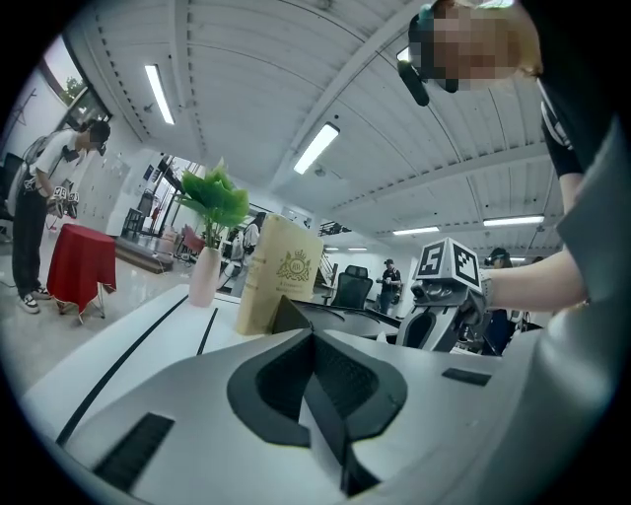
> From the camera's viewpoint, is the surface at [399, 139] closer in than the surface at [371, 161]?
yes
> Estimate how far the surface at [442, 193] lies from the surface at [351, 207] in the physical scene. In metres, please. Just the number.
2.05
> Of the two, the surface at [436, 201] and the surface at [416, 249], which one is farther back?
surface at [416, 249]
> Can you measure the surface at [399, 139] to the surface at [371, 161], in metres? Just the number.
0.64
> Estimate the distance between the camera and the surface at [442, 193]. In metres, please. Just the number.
2.24
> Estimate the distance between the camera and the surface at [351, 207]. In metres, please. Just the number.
3.61
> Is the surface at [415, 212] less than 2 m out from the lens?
no
